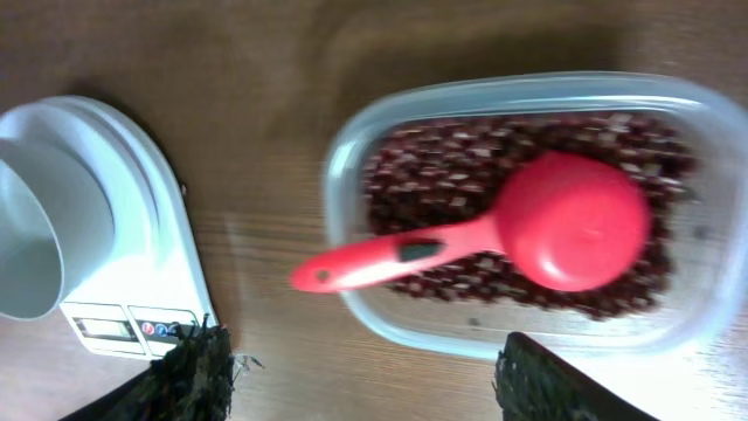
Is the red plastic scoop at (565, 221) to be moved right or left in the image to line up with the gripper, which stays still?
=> left
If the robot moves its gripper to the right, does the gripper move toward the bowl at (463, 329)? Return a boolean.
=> true
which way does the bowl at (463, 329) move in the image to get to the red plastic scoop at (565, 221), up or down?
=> up
